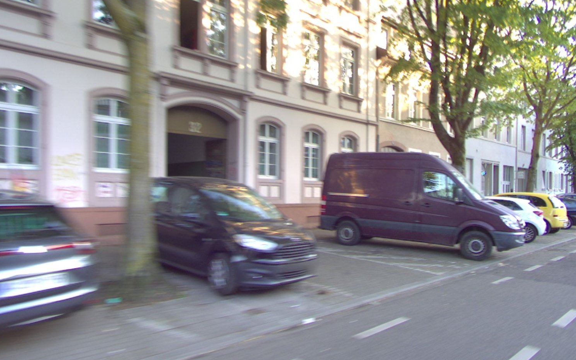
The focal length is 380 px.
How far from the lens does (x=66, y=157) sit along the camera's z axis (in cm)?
889

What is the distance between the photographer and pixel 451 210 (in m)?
9.71

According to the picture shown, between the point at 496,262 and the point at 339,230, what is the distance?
12.9 ft

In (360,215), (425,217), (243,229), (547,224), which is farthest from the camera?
(547,224)

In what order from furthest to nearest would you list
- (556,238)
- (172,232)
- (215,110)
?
(556,238), (215,110), (172,232)

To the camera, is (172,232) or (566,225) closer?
(172,232)

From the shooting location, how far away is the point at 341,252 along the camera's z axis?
9422mm

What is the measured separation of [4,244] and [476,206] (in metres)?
9.38

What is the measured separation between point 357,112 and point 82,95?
11.0 m

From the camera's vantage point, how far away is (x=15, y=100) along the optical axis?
8.31 metres

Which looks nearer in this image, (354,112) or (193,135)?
(193,135)

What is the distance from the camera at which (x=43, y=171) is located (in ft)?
28.0

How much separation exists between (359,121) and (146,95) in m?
12.4

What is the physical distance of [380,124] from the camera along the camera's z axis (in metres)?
17.7

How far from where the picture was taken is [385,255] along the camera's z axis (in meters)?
9.28

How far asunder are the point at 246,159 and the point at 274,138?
162cm

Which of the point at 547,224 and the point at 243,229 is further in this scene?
the point at 547,224

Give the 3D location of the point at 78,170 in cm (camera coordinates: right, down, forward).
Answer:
(-510, -23, 905)

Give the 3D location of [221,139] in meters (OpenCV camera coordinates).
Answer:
(-2.28, -1.33, 12.91)

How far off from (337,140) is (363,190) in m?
5.27

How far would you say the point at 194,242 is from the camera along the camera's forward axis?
5905 mm

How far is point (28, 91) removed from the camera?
8957mm

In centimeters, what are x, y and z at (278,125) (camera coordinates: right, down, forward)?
(-34, -189, 1377)
